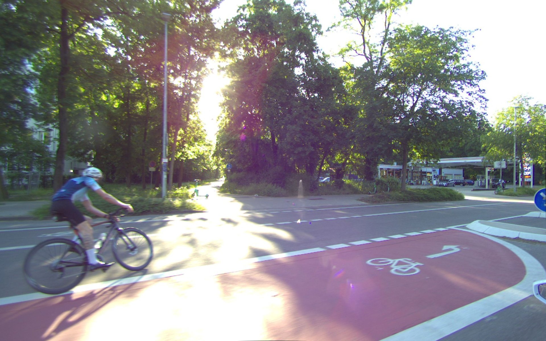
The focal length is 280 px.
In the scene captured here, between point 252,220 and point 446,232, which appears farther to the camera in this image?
point 252,220

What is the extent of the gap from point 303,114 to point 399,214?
461 inches

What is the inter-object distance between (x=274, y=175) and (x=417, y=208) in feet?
44.6

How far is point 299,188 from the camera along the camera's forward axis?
21.5 meters

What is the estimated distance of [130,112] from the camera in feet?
91.0

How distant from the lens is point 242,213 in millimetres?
11360

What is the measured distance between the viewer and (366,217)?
9.92 metres

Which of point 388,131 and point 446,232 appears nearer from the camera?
point 446,232

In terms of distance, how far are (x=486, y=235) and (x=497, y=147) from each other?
30688 mm

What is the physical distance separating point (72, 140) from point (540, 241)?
33.4m

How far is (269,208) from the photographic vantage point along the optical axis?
13.5 m

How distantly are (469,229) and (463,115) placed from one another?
37.6 ft

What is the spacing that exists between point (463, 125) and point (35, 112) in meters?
22.6

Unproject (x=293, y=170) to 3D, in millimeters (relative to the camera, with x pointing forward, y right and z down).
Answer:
(31651, 2037, -236)

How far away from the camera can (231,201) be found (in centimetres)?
1554

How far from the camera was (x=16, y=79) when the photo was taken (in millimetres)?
10198

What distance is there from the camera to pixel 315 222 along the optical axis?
351 inches

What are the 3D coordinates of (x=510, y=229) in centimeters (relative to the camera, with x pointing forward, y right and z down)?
(704, 592, 138)

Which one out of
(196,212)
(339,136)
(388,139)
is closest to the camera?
(196,212)

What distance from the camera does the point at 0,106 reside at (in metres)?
11.8

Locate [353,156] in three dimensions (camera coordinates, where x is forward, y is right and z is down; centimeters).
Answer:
(3329, 929, -181)

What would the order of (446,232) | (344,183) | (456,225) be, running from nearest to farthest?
(446,232) < (456,225) < (344,183)
